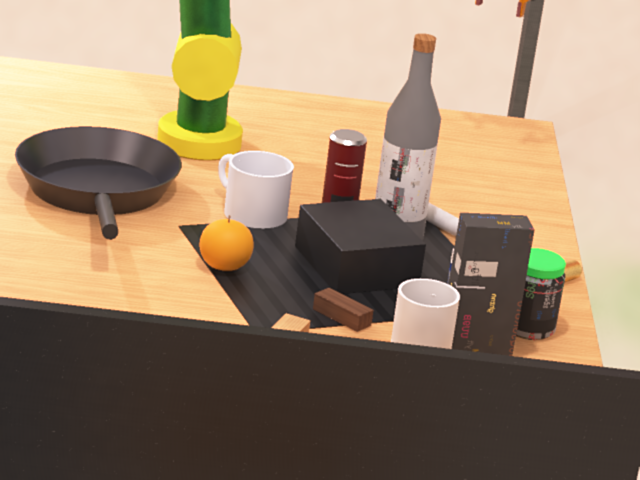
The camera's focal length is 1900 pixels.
Judging by depth only, is the mug at (257, 188) nearer to the viewer than the spot at pixel (329, 19)? True or false? true
Can you estimate how far the bottle at (411, 141) is from the can at (344, 166) (meters)? Number only. 0.11
What distance is the spot at pixel (88, 463) from the camera at (meters)? Number only. 2.20
